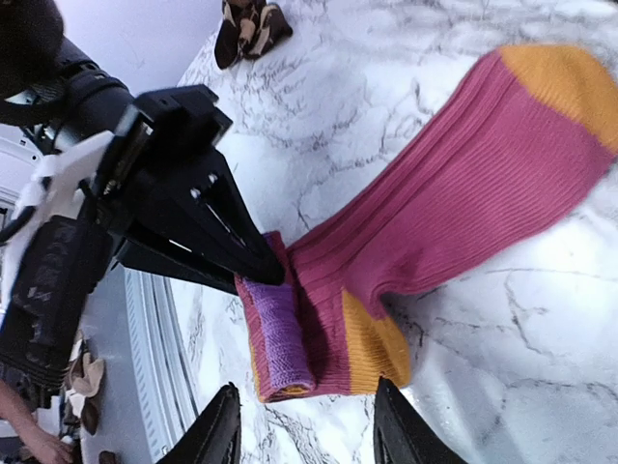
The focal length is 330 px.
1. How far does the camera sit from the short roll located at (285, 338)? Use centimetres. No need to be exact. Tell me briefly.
Depth: 14 centimeters.
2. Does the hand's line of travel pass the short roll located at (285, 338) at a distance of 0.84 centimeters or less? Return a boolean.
false
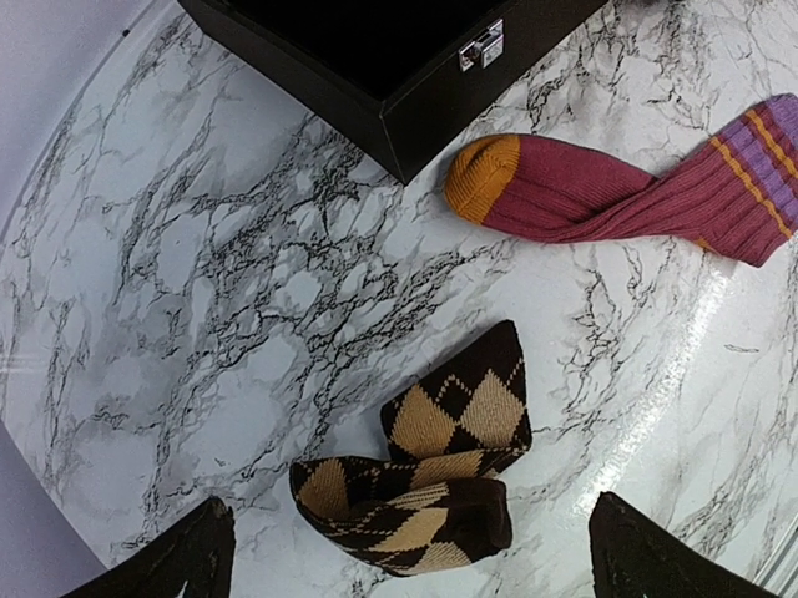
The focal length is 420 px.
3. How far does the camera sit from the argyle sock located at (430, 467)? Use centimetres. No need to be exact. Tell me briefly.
Depth: 20 centimeters.
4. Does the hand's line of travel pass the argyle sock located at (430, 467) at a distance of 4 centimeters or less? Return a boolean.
false
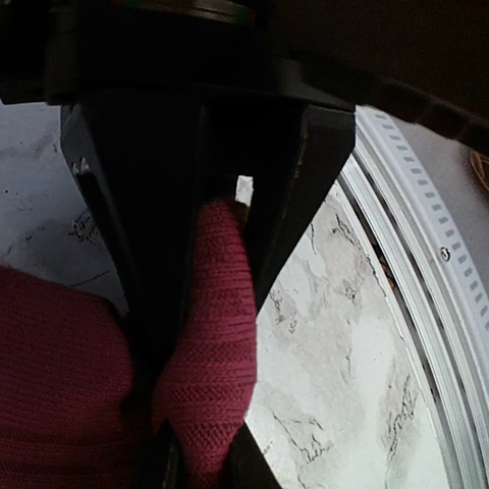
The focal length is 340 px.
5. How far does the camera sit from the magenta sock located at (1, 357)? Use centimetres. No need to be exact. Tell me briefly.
Depth: 8 centimeters.
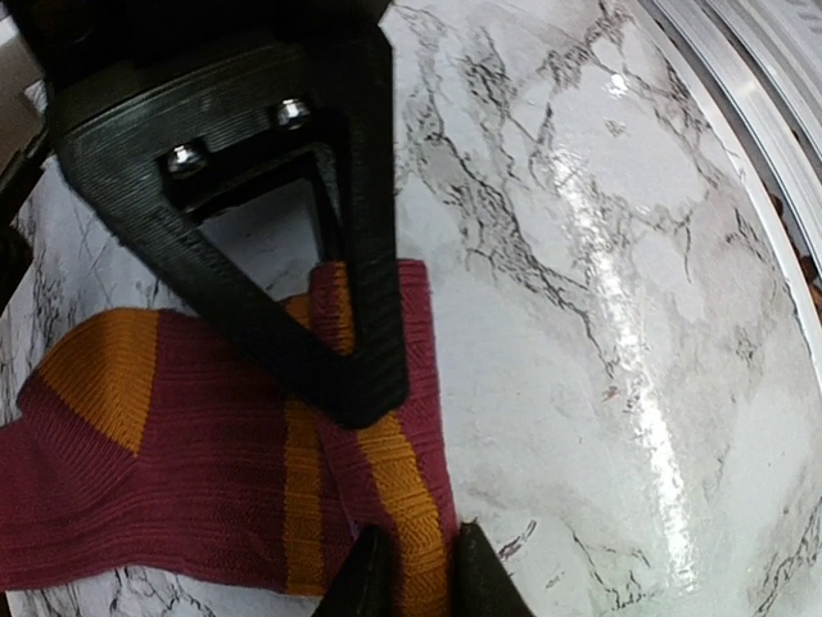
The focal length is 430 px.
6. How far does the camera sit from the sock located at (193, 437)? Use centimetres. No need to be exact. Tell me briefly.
Depth: 11 centimeters.
